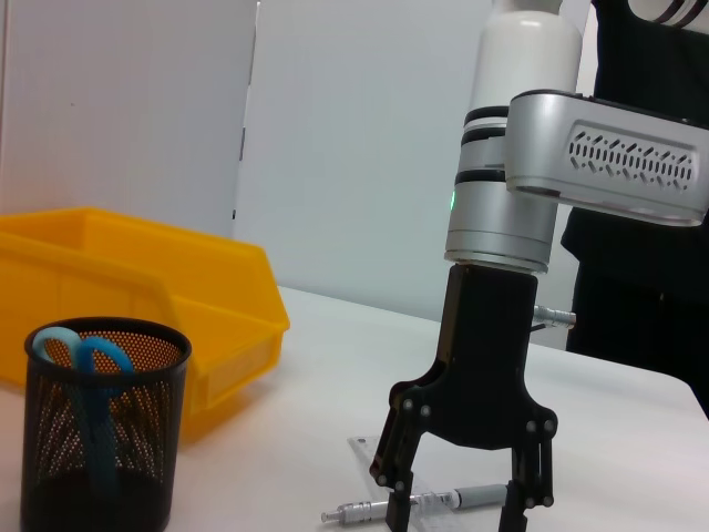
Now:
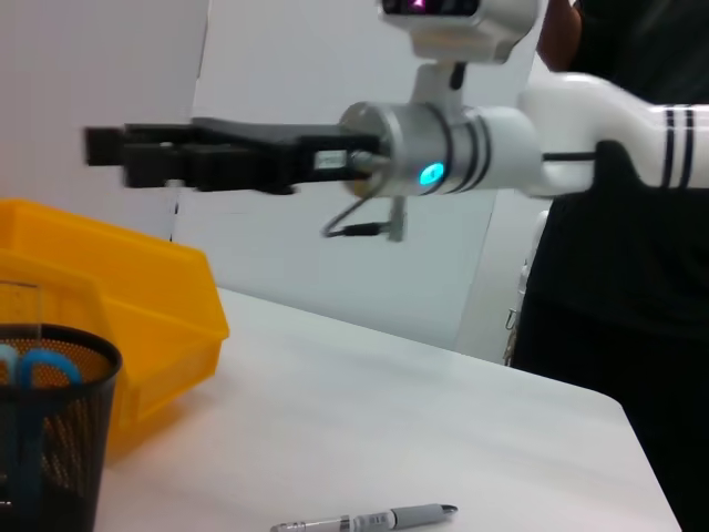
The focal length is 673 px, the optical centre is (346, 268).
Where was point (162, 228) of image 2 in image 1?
[221, 229]
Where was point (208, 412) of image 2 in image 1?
[273, 401]
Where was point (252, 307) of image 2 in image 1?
[311, 302]
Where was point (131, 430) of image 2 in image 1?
[202, 419]
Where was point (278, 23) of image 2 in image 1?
[325, 23]
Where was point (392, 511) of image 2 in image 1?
[456, 491]
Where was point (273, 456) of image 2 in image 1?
[337, 441]
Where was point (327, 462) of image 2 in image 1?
hidden
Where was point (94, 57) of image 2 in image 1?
[152, 67]
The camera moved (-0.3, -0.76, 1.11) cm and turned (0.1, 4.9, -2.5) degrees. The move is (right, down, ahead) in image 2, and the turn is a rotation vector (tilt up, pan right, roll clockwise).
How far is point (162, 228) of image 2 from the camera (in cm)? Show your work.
Same point in image 1: (221, 229)
Lens distortion: small
Without the rotation = (221, 229) rotated by (-0.1, -4.9, 2.5) degrees = (162, 223)
Disparity in y = 223 − 228 = -5 px, too small to triangulate
Depth by eye ≈ 86.0 cm
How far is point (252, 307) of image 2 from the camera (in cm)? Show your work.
Same point in image 1: (311, 302)
Lens distortion: small
Without the rotation = (311, 302) rotated by (-0.1, -4.9, 2.5) degrees = (251, 301)
Disparity in y = 301 − 307 = -6 px, too small to triangulate
Depth by eye ≈ 82.2 cm
